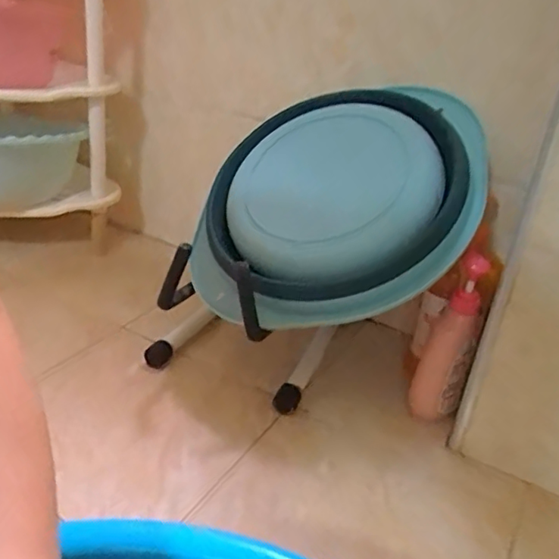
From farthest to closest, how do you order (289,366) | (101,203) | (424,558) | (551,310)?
1. (101,203)
2. (289,366)
3. (551,310)
4. (424,558)

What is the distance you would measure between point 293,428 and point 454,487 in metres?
0.20

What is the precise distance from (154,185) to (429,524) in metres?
0.79

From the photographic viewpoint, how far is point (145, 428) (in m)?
0.70

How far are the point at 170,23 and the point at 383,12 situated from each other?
38.1 cm

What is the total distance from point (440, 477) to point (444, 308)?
0.750 ft

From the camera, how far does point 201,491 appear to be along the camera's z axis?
2.087 feet

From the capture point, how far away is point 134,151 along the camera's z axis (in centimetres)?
112.4

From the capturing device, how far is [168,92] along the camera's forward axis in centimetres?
105.1

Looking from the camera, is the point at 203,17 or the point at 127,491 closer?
the point at 127,491

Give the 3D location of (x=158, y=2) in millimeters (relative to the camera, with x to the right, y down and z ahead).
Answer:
(-203, -466, 985)

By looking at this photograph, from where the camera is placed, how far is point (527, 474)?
696 millimetres

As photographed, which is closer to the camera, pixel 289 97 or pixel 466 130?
pixel 466 130

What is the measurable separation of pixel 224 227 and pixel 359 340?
290 millimetres

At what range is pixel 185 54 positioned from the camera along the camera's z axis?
3.313 ft

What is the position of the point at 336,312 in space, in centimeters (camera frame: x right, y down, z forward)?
(6.8, 3.9, 69.6)

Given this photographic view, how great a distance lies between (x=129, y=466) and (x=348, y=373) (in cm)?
34.6

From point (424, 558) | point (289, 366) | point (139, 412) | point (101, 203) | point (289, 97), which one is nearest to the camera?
point (424, 558)

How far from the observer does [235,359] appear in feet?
2.82

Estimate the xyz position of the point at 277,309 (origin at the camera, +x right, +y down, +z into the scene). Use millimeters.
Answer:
(-2, 36, 702)

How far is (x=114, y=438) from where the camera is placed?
684mm

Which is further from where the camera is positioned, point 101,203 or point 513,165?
point 101,203

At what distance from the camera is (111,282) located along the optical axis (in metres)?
1.02
